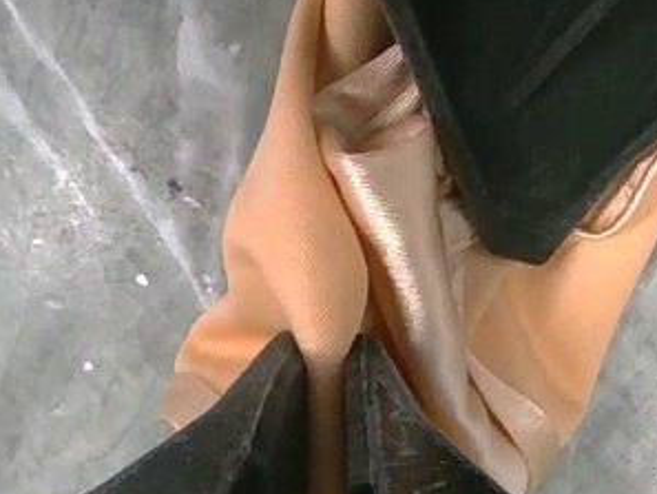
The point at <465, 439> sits 15.8 centimeters from the camera.
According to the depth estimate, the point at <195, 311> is 20.3 centimeters from the camera.
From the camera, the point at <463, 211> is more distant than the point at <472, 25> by 3.3 centimeters.
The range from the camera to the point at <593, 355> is 18.0 centimeters.
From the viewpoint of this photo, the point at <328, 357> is 13.9 centimeters away.
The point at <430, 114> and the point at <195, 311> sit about 8.0 centimeters from each other.
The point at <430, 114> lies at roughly 14.6 centimeters from the camera.
